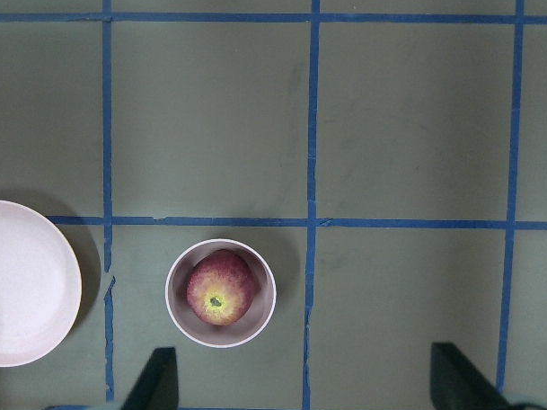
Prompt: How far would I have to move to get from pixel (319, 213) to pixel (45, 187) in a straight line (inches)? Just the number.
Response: 12.9

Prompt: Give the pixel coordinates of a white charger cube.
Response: Not in this picture

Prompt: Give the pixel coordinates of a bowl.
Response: (251, 325)

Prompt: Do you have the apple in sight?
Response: Yes

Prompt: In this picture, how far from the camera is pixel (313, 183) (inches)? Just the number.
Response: 19.4

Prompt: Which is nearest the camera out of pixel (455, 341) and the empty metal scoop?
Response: No empty metal scoop visible

